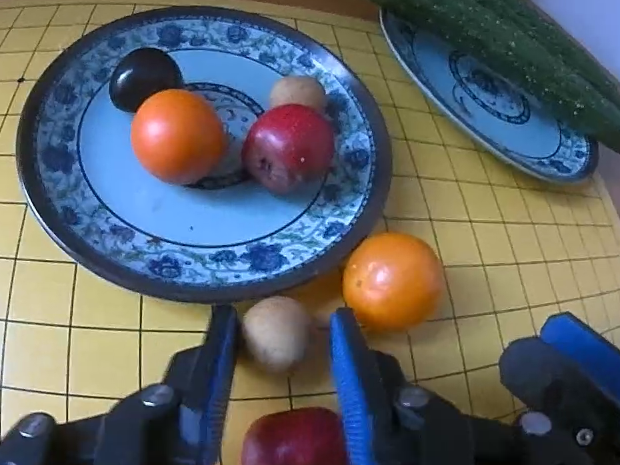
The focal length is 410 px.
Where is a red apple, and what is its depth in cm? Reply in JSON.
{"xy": [287, 150], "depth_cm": 13.1}
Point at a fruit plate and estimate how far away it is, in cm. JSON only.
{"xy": [221, 237], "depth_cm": 13.8}
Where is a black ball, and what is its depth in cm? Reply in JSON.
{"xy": [143, 72], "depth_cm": 14.0}
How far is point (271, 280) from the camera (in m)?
0.13
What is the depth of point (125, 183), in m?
0.14
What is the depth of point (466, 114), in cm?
20.7
